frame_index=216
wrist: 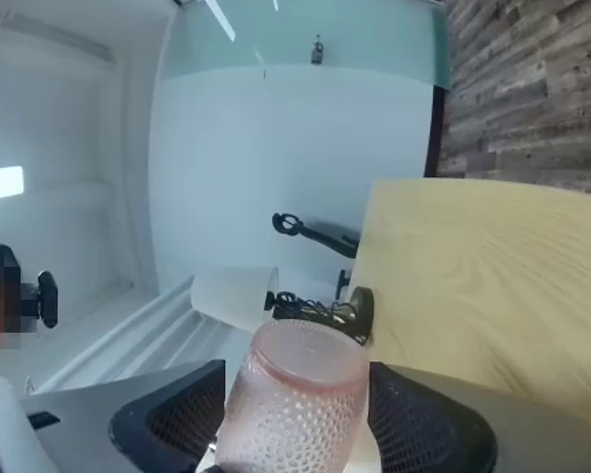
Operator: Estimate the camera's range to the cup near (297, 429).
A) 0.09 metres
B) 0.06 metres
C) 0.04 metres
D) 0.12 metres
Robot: B
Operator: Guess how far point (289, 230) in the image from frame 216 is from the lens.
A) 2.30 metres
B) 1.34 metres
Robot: B
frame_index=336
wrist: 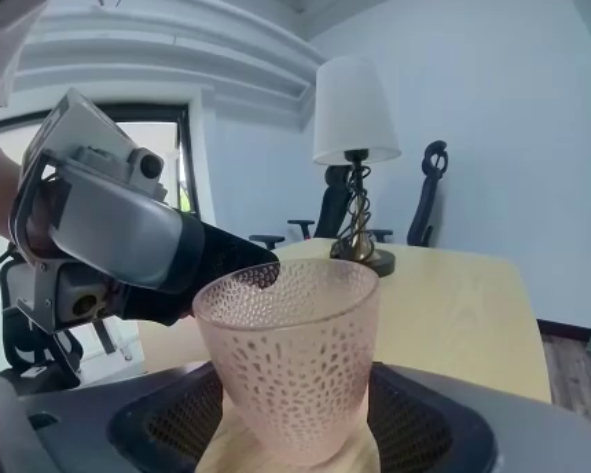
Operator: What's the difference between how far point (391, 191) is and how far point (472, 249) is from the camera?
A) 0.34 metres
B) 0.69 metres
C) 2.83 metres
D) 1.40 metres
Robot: A
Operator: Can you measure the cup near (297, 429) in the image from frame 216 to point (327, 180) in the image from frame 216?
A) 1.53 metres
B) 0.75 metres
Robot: A
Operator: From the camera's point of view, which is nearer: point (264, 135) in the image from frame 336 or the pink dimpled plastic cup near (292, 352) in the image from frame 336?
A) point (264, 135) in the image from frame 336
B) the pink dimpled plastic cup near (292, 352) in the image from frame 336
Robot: B
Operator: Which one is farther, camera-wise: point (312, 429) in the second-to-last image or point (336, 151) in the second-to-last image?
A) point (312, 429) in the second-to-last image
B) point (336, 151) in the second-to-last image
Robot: B
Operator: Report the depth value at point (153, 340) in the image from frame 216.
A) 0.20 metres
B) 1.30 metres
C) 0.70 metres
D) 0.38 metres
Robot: B
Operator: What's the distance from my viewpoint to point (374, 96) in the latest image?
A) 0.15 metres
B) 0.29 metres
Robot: B
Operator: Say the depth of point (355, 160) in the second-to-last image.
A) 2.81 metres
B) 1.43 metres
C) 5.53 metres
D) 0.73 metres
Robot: B
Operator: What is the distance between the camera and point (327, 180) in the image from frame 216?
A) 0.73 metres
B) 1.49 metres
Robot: B
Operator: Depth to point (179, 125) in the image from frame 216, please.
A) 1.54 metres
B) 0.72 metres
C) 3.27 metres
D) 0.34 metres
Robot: A
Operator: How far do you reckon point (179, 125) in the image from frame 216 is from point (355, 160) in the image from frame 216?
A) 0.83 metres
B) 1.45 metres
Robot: B
